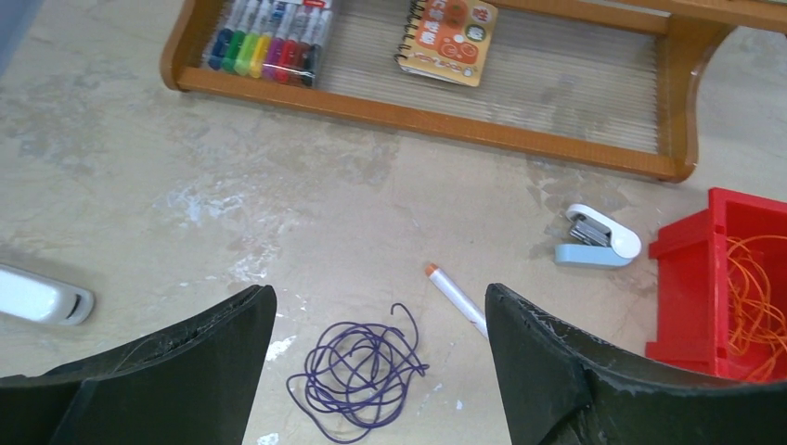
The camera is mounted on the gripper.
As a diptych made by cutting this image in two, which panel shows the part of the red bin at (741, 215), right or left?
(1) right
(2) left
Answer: (1)
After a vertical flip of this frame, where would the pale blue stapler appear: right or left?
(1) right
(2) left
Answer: (1)
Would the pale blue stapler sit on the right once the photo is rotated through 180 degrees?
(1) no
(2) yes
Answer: (1)
